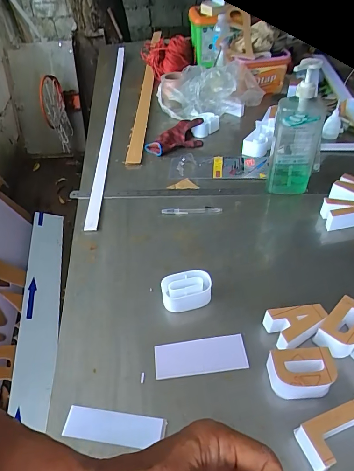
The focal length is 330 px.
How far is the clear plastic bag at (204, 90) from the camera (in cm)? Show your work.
Edge pixels: (158, 101), (262, 89)
Physical size ≈ 35.0 cm
Apparent size = √((262 − 158)² + (101 − 89)²) = 105 px
Distance = focal length × physical size ÷ apparent size = 330 × 35.0 ÷ 105 = 110.0 cm
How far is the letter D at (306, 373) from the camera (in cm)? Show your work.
Edge pixels: (267, 373), (337, 373)
Physical size ≈ 9.8 cm
Apparent size = 337 − 267 = 70 px
Distance = focal length × physical size ÷ apparent size = 330 × 9.8 ÷ 70 = 46.2 cm
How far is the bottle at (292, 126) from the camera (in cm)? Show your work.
Edge pixels: (310, 58), (287, 194)
Physical size ≈ 29.6 cm
Apparent size = √((310 − 287)² + (194 − 58)²) = 138 px
Distance = focal length × physical size ÷ apparent size = 330 × 29.6 ÷ 138 = 70.8 cm
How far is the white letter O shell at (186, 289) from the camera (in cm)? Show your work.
Edge pixels: (161, 291), (211, 291)
Physical size ≈ 8.7 cm
Apparent size = 211 − 161 = 50 px
Distance = focal length × physical size ÷ apparent size = 330 × 8.7 ÷ 50 = 57.4 cm
